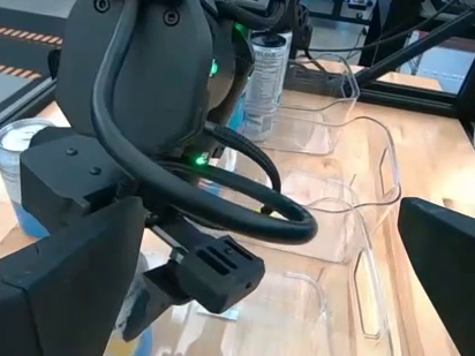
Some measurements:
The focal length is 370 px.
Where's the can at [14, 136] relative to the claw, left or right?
left

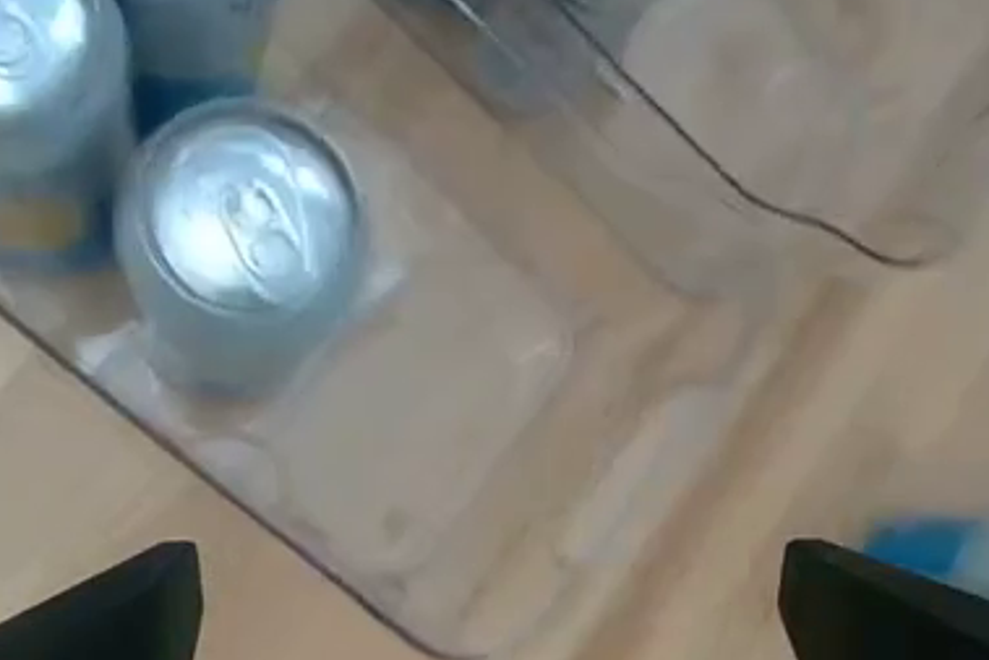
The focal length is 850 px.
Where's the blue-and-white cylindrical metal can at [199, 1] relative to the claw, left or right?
left

